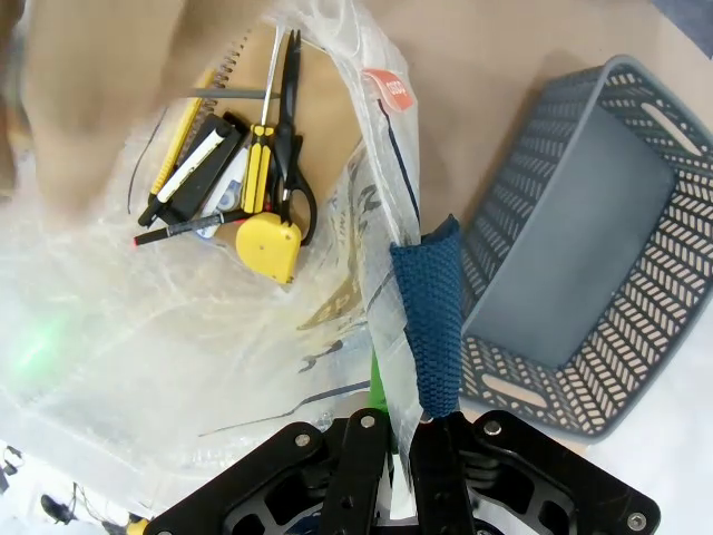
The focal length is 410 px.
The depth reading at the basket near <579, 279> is 12.9 inches.
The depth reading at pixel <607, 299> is 13.0 inches.
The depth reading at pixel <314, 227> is 10.8 inches.
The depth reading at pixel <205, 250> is 12.0 inches.
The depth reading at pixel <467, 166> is 11.5 inches.
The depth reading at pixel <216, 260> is 12.1 inches.
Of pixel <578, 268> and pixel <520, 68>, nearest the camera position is pixel <520, 68>.
